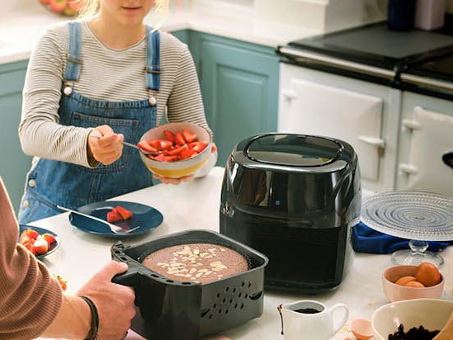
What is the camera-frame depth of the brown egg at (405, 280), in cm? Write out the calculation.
Opposite edges: (397, 284), (413, 276)
Physical span across the view ~ 3.2 cm
Apparent span = sqrt((413 - 397)**2 + (284 - 276)**2) = 18 px
Focal length ~ 890 px
Distance = focal length * physical span / apparent span = 890 * 3.2 / 18 = 158.2 cm
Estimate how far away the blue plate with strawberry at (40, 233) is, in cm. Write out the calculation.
Opposite edges: (19, 241), (59, 241)
Physical span across the view ~ 8.2 cm
Apparent span = 59 - 19 = 40 px
Distance = focal length * physical span / apparent span = 890 * 8.2 / 40 = 182.4 cm
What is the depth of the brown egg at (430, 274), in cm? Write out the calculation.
Opposite edges: (415, 275), (441, 275)
Physical span across the view ~ 4.7 cm
Apparent span = 441 - 415 = 26 px
Distance = focal length * physical span / apparent span = 890 * 4.7 / 26 = 160.9 cm
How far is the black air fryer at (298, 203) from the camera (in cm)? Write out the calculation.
Opposite edges: (291, 133), (291, 291)
Physical span across the view ~ 29.4 cm
Apparent span = 291 - 133 = 158 px
Distance = focal length * physical span / apparent span = 890 * 29.4 / 158 = 165.6 cm
